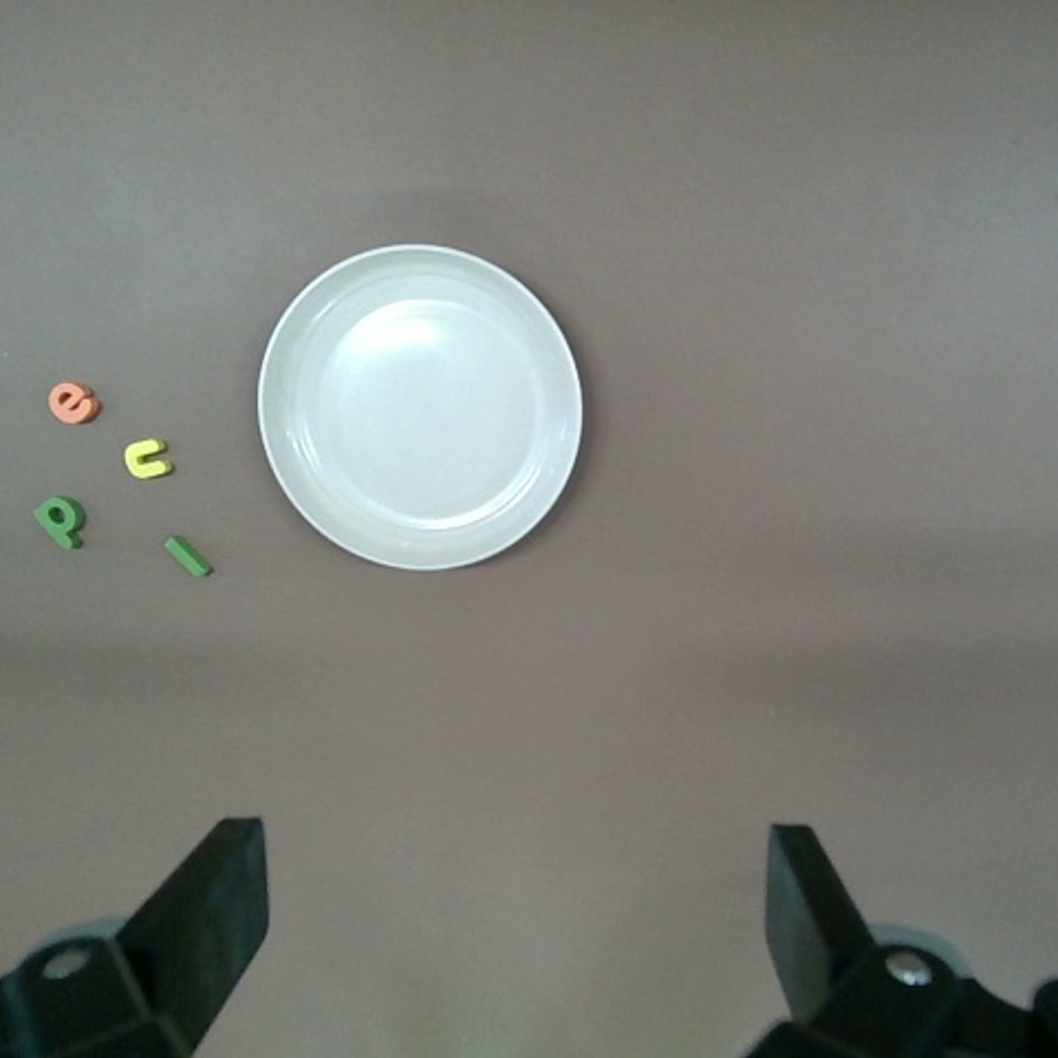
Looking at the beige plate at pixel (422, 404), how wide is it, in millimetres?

I'd estimate 201 mm.

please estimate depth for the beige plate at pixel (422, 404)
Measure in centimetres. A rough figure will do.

That's 54 cm.

